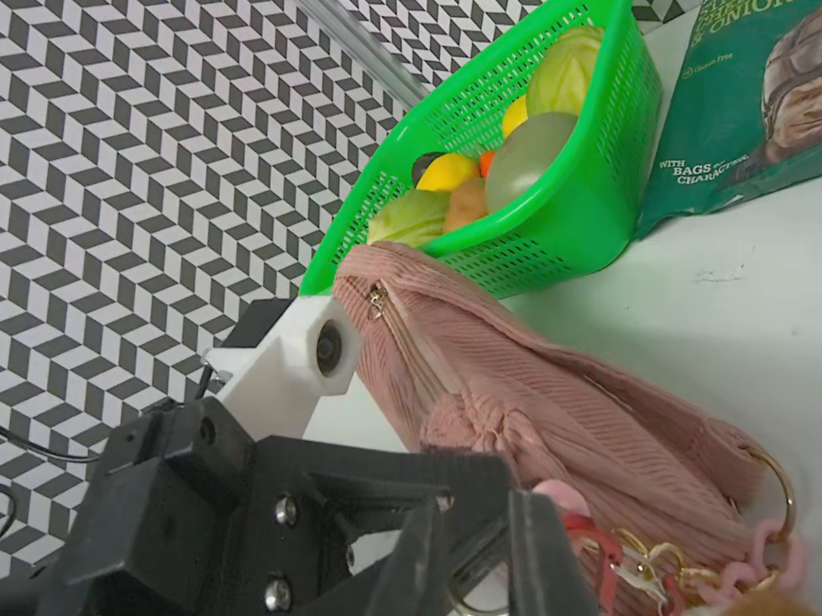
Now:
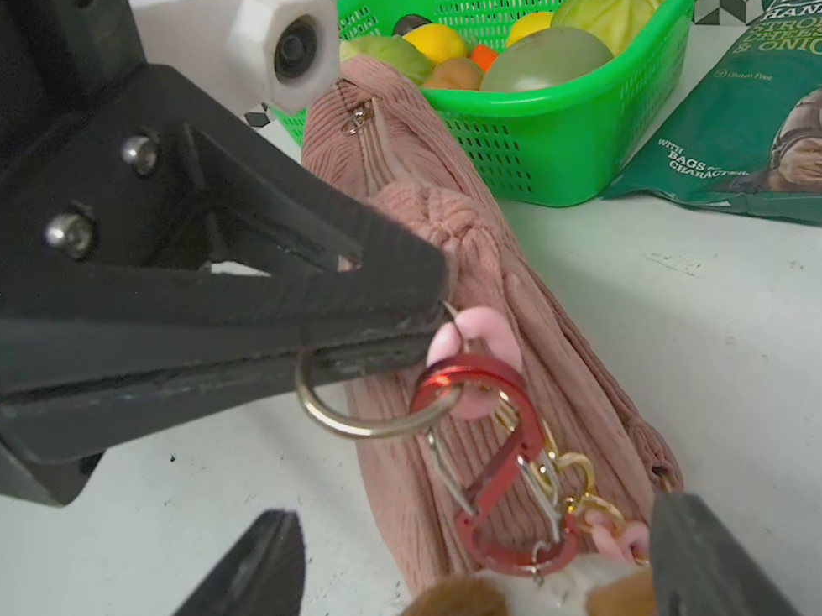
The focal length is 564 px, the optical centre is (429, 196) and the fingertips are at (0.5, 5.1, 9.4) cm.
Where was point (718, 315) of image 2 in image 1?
[776, 311]
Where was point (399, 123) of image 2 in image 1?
[412, 294]
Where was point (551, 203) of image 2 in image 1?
[592, 270]
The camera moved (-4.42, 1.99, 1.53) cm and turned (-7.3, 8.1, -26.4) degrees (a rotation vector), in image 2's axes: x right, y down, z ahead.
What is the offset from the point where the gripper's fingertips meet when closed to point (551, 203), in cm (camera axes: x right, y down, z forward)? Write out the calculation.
Same point in image 1: (592, 270)
Lens distortion: small
Corrected for the turn = (592, 270) rotated by (7.3, -8.1, 26.4) degrees = (478, 243)
Disparity in x = 478 - 551 = -73 px
Pixels from centre = 478 - 429 = 49 px
Depth = (focal length · move right - pixels from centre · move ahead) / disparity = (564 · (-4.42) - 49 · 1.53) / (-73) = (-2492.88 - 74.97) / (-73) = -2567.85 / (-73) = 35.2 cm
Right of the camera = (x - centre x) · depth / focal length = (551 - 429) · 35.2 / 564 = 7.6 cm
Down from the camera = (y - centre y) · depth / focal length = (203 - 196) · 35.2 / 564 = 0.4 cm
From the fingertips = (right, down, depth) - fingertips = (7.6, 0.4, 35.2) - (0.5, 5.1, 9.4) = (7.1, -4.7, 25.8) cm
Between the fingers? no
